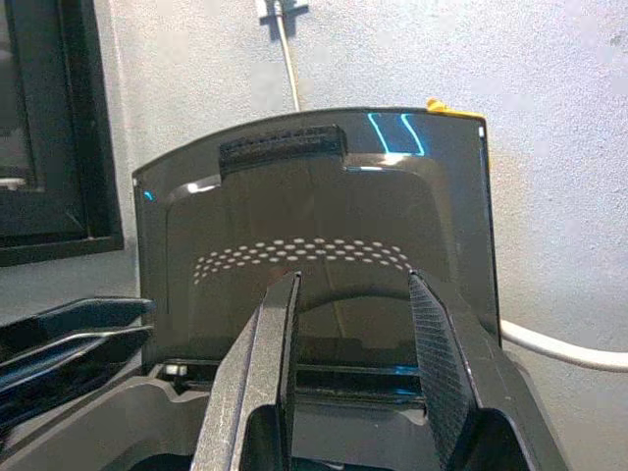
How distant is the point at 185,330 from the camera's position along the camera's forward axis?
535mm

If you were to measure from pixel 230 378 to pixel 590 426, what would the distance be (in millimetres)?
651

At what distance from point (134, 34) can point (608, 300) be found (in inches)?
34.00

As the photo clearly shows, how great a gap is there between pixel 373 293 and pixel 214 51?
1.635 ft

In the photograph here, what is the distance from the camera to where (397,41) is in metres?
0.586

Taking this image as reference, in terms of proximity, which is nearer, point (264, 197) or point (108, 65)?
point (264, 197)

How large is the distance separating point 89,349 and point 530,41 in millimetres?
620

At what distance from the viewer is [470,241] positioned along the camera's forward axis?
1.305 ft

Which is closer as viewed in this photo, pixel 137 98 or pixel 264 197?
pixel 264 197

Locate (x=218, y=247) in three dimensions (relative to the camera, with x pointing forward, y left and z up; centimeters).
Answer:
(51.0, 12.4, -2.2)

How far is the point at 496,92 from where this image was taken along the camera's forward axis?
0.555m

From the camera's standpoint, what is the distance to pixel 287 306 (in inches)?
3.55

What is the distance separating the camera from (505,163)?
21.89 inches

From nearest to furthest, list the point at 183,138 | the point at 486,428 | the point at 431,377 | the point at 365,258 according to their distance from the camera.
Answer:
1. the point at 486,428
2. the point at 431,377
3. the point at 365,258
4. the point at 183,138

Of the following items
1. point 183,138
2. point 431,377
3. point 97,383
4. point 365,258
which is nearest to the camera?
point 431,377

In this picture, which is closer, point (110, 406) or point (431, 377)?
point (431, 377)

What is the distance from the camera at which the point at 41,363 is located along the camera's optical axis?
0.181 meters

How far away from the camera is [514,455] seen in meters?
0.061

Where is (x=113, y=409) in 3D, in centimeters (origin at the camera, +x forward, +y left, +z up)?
(45.2, 23.0, -20.4)

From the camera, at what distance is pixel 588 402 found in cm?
53.8

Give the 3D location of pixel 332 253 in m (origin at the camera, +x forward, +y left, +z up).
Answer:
(0.456, -0.020, -0.026)

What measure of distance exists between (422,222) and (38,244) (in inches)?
20.92

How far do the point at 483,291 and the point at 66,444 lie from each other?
17.63 inches
